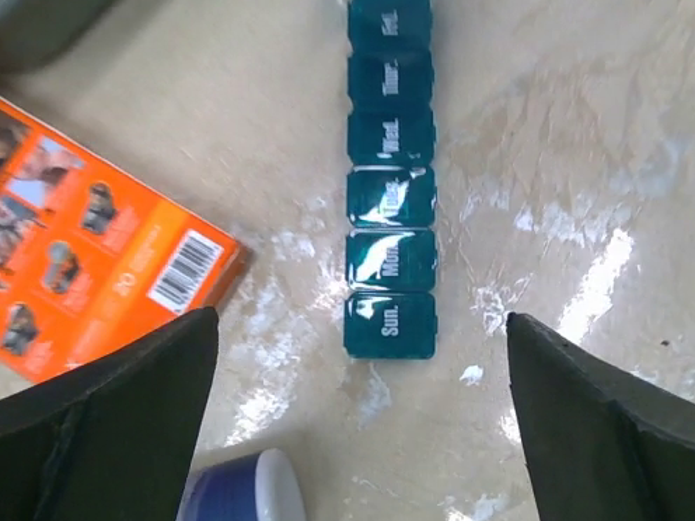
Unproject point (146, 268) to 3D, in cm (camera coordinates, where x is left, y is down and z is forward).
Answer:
(8.9, 0.3, 25.0)

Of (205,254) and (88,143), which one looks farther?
(88,143)

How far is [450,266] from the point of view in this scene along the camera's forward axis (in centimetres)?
26.0

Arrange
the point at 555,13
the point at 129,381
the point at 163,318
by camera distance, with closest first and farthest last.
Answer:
the point at 129,381 → the point at 163,318 → the point at 555,13

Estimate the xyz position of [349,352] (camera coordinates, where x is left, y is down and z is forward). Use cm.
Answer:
(-0.1, 3.9, 23.7)

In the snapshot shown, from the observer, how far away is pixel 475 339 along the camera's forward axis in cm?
25.5

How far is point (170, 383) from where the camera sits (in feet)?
0.399

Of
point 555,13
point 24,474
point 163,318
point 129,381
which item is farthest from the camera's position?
point 555,13

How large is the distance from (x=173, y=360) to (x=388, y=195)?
143 mm

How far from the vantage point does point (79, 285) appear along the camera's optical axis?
9.94 inches

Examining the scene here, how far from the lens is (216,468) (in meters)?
0.230

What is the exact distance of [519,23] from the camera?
10.69 inches

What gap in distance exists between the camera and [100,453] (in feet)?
0.305

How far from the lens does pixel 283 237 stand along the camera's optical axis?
0.889ft

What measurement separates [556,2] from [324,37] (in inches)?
4.85

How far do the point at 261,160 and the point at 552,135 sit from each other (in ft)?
0.481

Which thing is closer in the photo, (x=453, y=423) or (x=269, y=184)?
(x=453, y=423)

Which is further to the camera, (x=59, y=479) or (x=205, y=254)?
(x=205, y=254)

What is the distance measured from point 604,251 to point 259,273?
167 millimetres

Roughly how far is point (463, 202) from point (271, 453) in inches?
5.62

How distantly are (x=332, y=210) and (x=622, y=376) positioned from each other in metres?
0.188

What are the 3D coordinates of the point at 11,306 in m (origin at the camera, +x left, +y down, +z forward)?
(0.149, 0.020, 0.255)

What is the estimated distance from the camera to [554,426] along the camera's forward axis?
107 mm
